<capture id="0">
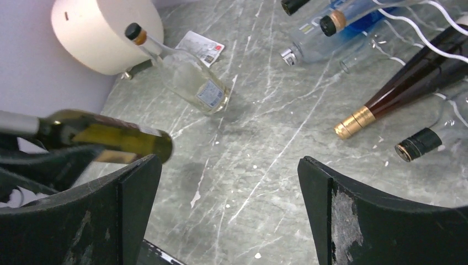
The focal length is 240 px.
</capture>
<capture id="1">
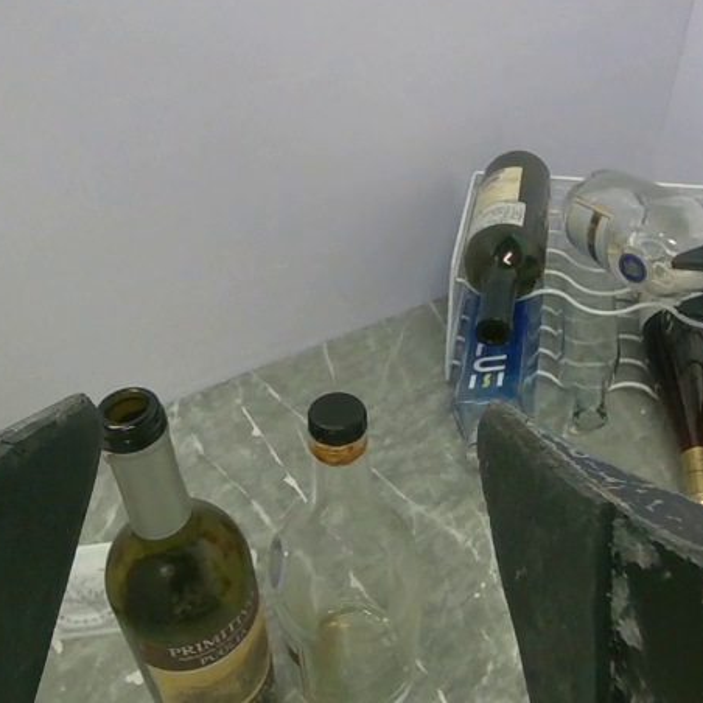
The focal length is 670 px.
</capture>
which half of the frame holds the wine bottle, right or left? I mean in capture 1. Left
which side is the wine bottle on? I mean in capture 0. Left
